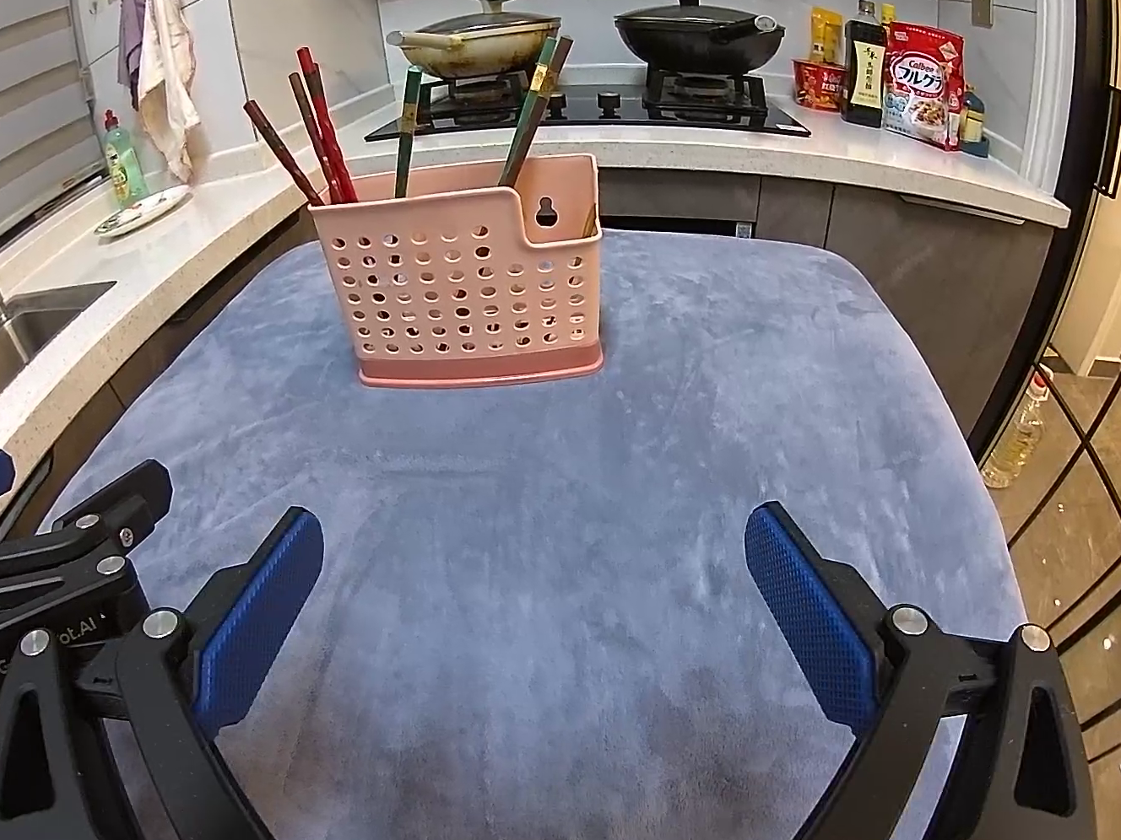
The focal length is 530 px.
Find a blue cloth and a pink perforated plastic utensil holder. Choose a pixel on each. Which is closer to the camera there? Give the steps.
Blue cloth: pixel (538, 677), depth: about 21.4 cm
Pink perforated plastic utensil holder: pixel (468, 282), depth: about 33.1 cm
Depths: 21.4 < 33.1
Closer to the camera: blue cloth
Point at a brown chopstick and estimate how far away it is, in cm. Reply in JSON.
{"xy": [266, 129], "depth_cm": 27.3}
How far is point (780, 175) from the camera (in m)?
0.66
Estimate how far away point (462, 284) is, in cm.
33.2
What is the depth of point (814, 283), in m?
0.46
